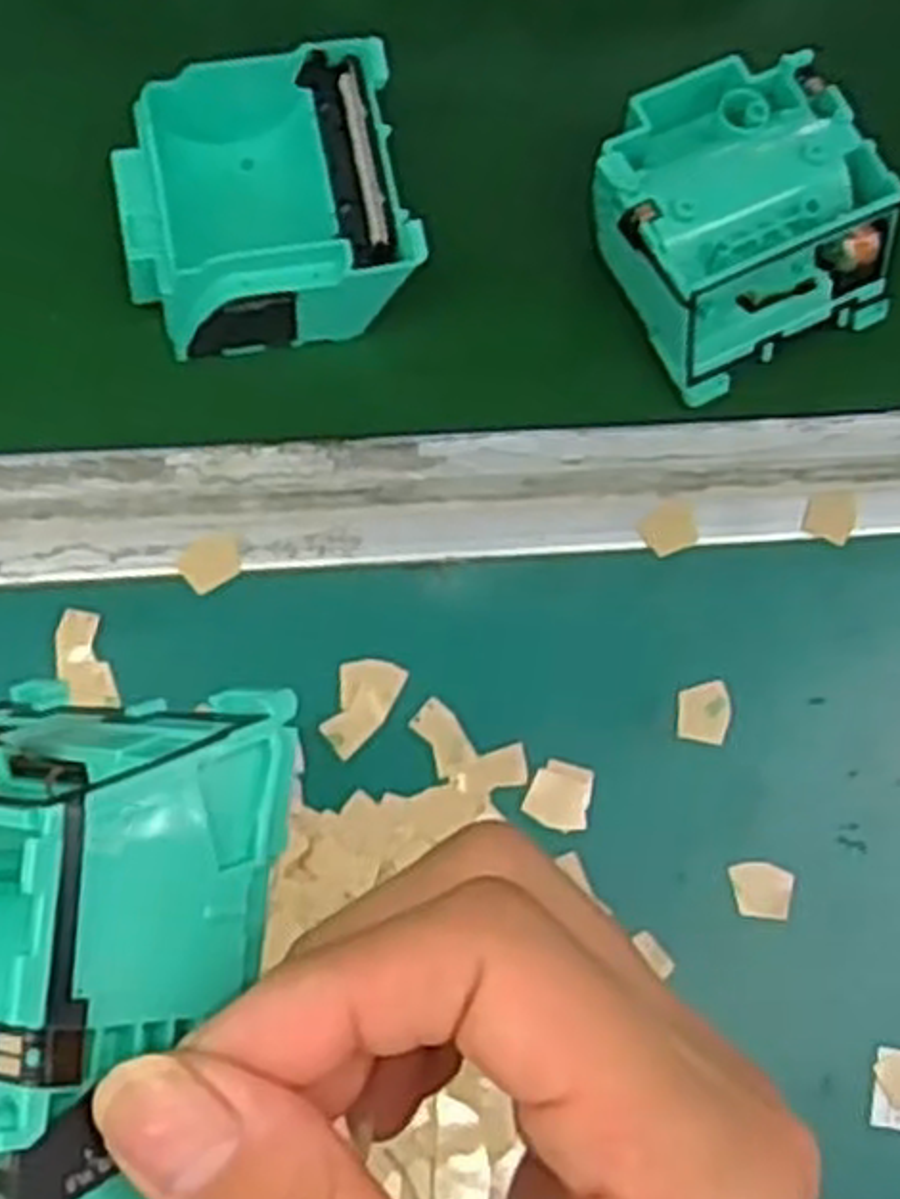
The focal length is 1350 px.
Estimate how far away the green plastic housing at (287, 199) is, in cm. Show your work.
Edge pixels: (127, 280), (424, 225)
True span ≈ 8.6 cm
Span in pixels = √((424 - 127)² + (280 - 225)²) = 302 px
Depth = focal length × true span / span in pixels = 1350 × 8.6 / 302 = 38.4 cm
